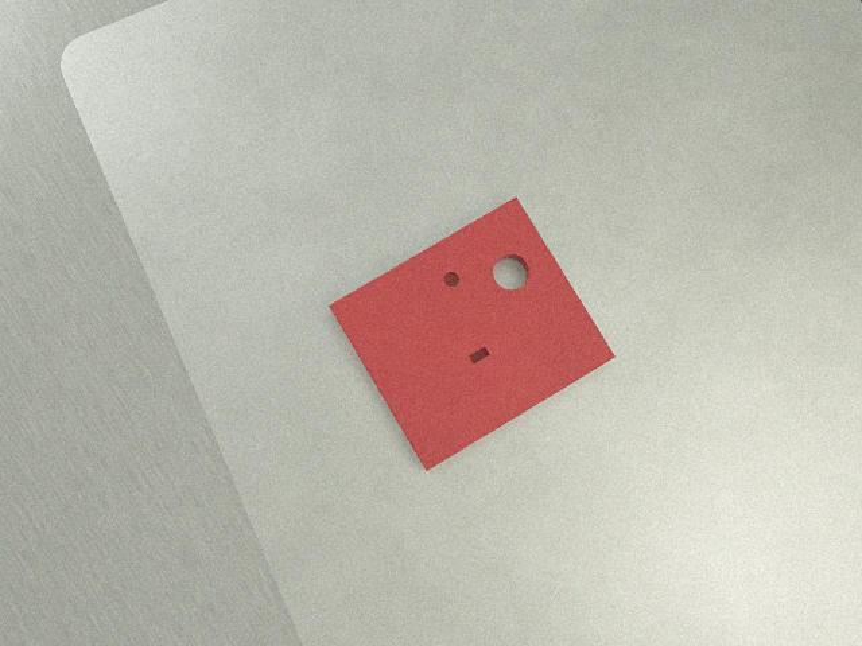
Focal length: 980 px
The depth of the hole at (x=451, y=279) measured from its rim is 0.2 inches.
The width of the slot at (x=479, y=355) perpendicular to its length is 0.2 inches.
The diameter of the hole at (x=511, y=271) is 0.7 inches.
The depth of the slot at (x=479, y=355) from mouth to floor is 0.2 inches.
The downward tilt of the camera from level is 82°.
